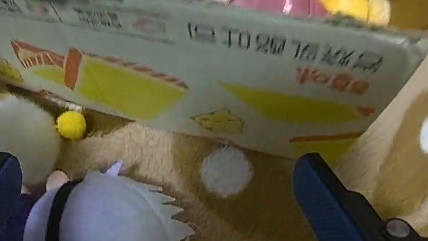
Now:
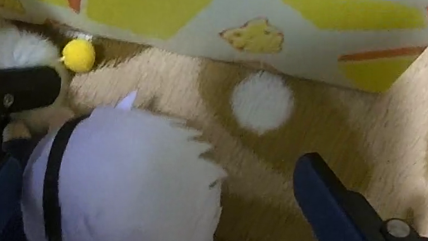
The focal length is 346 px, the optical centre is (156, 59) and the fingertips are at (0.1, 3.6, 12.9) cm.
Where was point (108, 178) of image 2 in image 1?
[99, 230]
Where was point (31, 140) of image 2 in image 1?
[32, 196]
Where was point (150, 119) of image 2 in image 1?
[133, 186]
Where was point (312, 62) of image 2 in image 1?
[268, 141]
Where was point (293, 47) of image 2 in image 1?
[251, 130]
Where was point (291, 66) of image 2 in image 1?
[250, 143]
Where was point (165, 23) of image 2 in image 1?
[146, 107]
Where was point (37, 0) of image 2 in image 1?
[36, 75]
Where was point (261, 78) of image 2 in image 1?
[225, 152]
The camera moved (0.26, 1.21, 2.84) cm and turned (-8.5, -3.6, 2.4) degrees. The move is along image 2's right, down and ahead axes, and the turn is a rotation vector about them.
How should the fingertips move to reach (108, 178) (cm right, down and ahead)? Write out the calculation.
Match in image 1: (99, 230)
Lens distortion: too large to triangulate
Estimated depth ≈ 9.7 cm
Right of the camera ≈ -1.4 cm
Down from the camera ≈ 3.5 cm
From the fingertips = (right, down, depth) - fingertips = (-1.4, 3.5, 9.7) - (0.1, 3.6, 12.9) = (-1.5, -0.1, -3.2) cm
Would the fingertips close on that exact spot? maybe
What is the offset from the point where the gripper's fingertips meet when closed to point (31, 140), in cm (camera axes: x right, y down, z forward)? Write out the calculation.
Match in image 1: (32, 196)
Lens distortion: too large to triangulate
Estimated depth ≈ 13.3 cm
Right of the camera ≈ -5.2 cm
Down from the camera ≈ 3.3 cm
From the fingertips = (right, down, depth) - fingertips = (-5.2, 3.3, 13.3) - (0.1, 3.6, 12.9) = (-5.3, -0.3, 0.4) cm
Would the fingertips close on that exact spot? no
